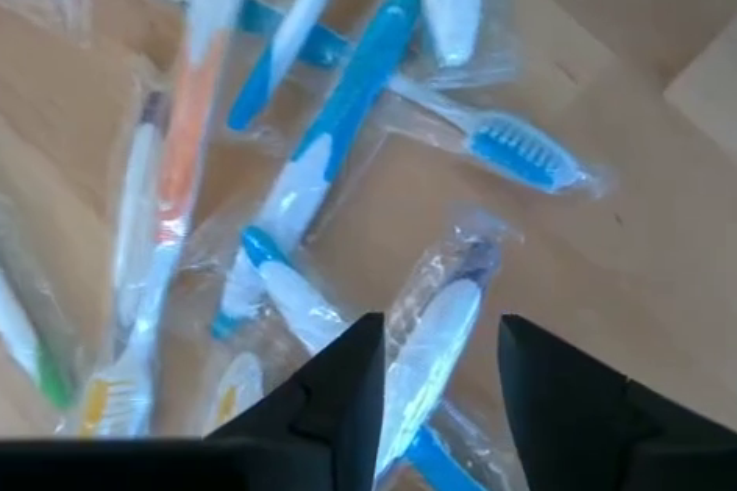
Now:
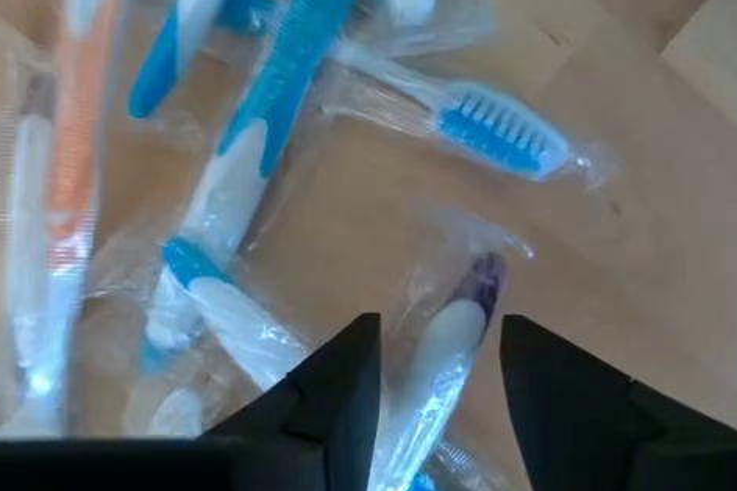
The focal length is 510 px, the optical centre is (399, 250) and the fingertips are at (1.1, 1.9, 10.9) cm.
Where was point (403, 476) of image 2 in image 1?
[409, 426]
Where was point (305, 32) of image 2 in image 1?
[368, 66]
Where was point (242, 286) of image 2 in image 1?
[301, 271]
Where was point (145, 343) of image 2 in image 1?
[221, 312]
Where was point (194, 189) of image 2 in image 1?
[271, 188]
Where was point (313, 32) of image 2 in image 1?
[374, 66]
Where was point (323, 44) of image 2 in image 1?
[382, 77]
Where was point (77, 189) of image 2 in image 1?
[181, 182]
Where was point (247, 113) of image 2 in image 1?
[317, 129]
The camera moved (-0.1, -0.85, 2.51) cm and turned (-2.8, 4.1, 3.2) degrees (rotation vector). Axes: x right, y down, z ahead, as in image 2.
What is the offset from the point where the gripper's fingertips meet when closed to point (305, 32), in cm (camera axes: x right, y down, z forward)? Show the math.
In image 1: (368, 66)
Lens distortion: small
Corrected for the turn = (368, 66) rotated by (2.8, -4.1, -3.2) degrees = (319, 39)
Shift in x = 319 - 305 = 14 px
Pixels from centre = 319 - 399 = -80 px
Depth = (focal length * move right - pixels from centre * move ahead) / shift = (510 * (-0.1) - (-80) * 2.51) / 14 = (-51 - (-200.8)) / 14 = 149.8 / 14 = 10.7 cm
Right of the camera = (x - centre x) * depth / focal length = (305 - 399) * 10.7 / 510 = -2.0 cm
Down from the camera = (y - centre y) * depth / focal length = (32 - 250) * 10.7 / 510 = -4.6 cm
From the fingertips = (right, down, depth) - fingertips = (-2.0, -4.6, 10.7) - (1.1, 1.9, 10.9) = (-3.1, -6.5, -0.2) cm
Would closing now pinch that exact spot? no
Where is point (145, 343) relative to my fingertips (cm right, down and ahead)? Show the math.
In image 1: (221, 312)
Lens distortion: small
Corrected for the turn = (221, 312) rotated by (2.8, -4.1, -3.2) degrees = (183, 299)
Shift in y = 299 - 343 = -44 px
Pixels from centre = 299 - 250 = 49 px
Depth = (focal length * move down - pixels from centre * move ahead) / shift = (510 * (-0.85) - 49 * 2.51) / (-44) = (-433.5 - 122.99) / (-44) = -556.49 / (-44) = 12.6 cm
Right of the camera = (x - centre x) * depth / focal length = (145 - 399) * 12.6 / 510 = -6.3 cm
Down from the camera = (y - centre y) * depth / focal length = (343 - 250) * 12.6 / 510 = 2.3 cm
From the fingertips = (right, down, depth) - fingertips = (-6.3, 2.3, 12.6) - (1.1, 1.9, 10.9) = (-7.4, 0.4, 1.7) cm
Would closing now pinch that exact spot? no
